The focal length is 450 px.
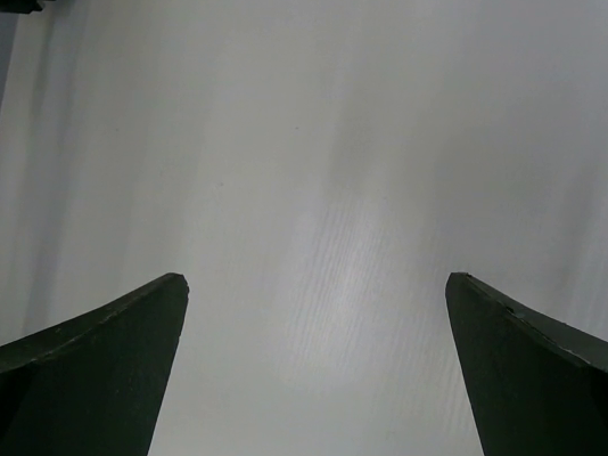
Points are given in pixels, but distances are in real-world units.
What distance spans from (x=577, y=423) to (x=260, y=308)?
26.5 centimetres

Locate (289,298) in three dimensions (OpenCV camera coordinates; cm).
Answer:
(-1.0, 4.8, 31.1)

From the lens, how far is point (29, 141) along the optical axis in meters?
0.548

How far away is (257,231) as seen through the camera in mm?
331

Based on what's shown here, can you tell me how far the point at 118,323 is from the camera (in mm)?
104

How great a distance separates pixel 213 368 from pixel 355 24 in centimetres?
27.1

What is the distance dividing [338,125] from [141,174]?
0.694ft

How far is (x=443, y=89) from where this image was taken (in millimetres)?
255

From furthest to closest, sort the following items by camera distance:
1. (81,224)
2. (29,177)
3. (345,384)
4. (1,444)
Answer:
(29,177)
(81,224)
(345,384)
(1,444)

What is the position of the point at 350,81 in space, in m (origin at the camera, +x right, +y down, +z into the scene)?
(0.031, -0.097, 0.293)

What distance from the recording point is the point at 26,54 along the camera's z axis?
0.567 metres

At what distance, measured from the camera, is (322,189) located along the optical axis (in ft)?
0.985

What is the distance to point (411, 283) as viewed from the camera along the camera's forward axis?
0.260 m

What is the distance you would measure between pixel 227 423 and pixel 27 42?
530mm

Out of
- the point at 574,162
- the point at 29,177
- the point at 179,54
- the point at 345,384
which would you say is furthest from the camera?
the point at 29,177

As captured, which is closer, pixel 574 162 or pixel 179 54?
pixel 574 162

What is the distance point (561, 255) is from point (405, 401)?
11.9 centimetres

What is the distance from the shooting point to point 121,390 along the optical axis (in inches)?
4.14

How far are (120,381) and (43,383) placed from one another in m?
0.029

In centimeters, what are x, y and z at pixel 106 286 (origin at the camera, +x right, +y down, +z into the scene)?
(-19.0, 5.6, 43.8)

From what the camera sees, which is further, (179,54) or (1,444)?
(179,54)

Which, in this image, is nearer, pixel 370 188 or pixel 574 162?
pixel 574 162

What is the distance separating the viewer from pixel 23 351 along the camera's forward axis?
8.5 cm
